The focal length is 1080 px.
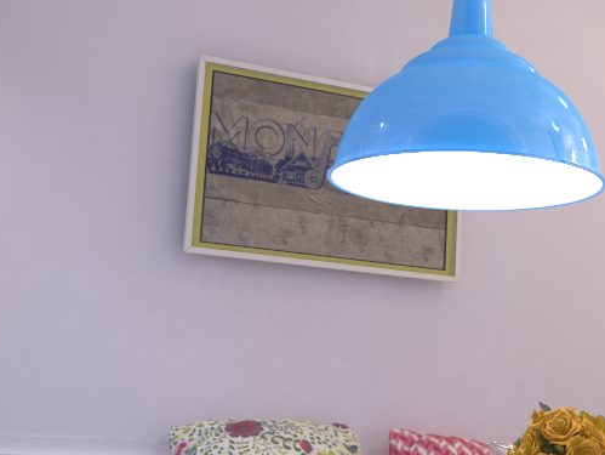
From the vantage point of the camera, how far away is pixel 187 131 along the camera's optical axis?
11.3ft

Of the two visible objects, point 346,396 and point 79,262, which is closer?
point 79,262

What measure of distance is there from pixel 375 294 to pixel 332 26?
93 cm

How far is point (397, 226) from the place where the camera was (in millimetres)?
3599

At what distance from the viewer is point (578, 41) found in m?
4.08

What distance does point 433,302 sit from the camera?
12.1ft

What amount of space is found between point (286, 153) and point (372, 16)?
636 mm

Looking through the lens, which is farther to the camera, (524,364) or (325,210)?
(524,364)

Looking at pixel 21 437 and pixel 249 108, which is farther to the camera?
pixel 249 108

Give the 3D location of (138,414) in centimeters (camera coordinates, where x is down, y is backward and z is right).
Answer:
(56, -325, -49)

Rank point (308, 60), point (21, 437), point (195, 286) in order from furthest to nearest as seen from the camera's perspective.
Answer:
point (308, 60)
point (195, 286)
point (21, 437)

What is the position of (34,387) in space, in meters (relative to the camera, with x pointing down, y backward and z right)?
(0.46, -3.15, -0.77)

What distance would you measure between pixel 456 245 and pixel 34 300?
1404mm

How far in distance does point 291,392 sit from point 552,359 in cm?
102

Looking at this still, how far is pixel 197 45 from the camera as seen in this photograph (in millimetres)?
3480

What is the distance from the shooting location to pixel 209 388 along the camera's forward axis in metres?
3.35

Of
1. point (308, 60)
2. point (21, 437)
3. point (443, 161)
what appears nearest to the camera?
point (443, 161)

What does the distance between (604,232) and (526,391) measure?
698 mm

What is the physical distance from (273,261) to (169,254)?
325 millimetres

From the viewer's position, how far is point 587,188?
7.30 ft

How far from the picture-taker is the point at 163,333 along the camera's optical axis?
10.9 ft

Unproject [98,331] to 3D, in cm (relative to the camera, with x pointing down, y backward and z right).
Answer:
(31, -324, -60)

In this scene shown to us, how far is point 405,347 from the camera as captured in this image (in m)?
3.62
